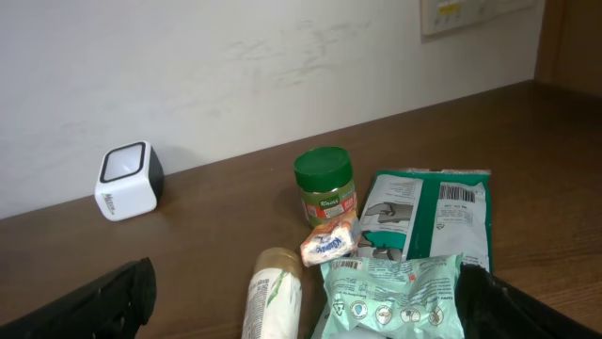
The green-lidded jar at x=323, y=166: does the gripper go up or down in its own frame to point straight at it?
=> Down.
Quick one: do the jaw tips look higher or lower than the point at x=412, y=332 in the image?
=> Higher.
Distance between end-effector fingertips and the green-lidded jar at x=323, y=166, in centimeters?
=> 24.9 centimeters.
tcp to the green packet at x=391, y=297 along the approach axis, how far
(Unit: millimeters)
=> 98 millimeters.
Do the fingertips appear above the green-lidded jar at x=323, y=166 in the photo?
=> No.
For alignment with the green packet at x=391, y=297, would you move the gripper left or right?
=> Right.
